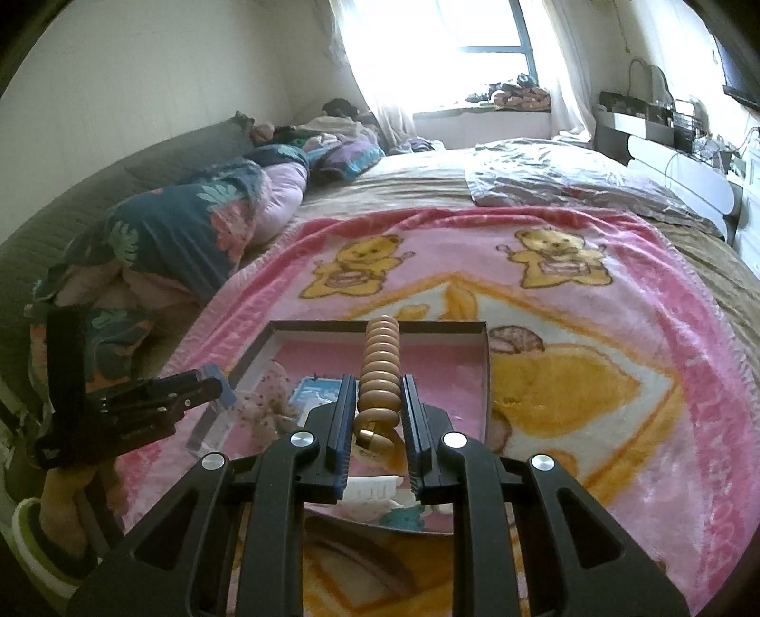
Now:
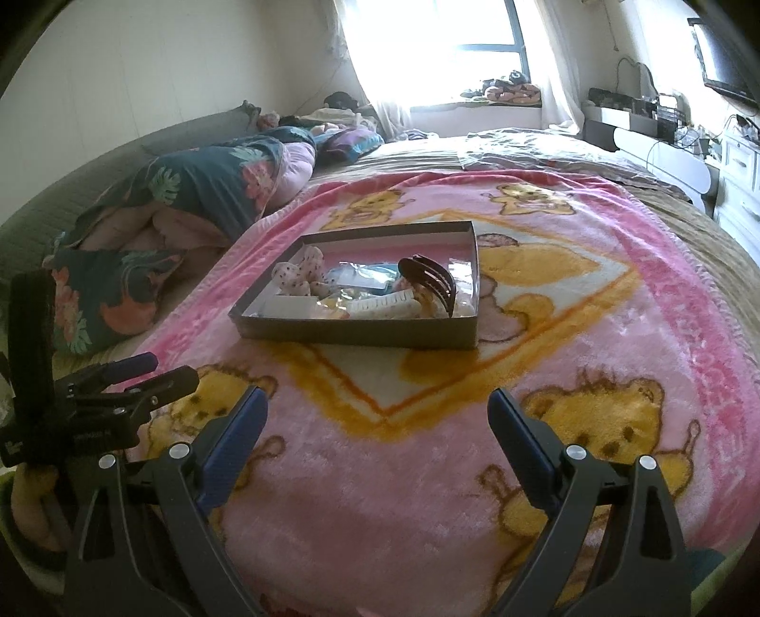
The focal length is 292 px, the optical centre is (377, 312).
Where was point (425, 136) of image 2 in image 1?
[430, 146]
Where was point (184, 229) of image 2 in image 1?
[152, 286]
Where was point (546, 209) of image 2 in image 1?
[577, 274]
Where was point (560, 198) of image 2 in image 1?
[592, 253]
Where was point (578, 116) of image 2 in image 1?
[589, 121]
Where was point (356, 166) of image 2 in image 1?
[352, 188]
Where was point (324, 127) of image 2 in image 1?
[321, 138]
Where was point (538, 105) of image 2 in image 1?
[547, 110]
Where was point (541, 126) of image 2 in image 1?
[551, 133]
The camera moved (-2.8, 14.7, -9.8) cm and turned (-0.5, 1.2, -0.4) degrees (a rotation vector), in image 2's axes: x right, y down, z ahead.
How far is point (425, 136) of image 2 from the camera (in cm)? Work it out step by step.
Match in image 1: (430, 146)
Lens distortion: too large to triangulate
Estimated depth ≈ 223.4 cm
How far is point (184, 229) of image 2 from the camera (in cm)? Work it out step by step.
Match in image 1: (152, 286)
Lens distortion: too large to triangulate
Estimated depth ≈ 60.2 cm
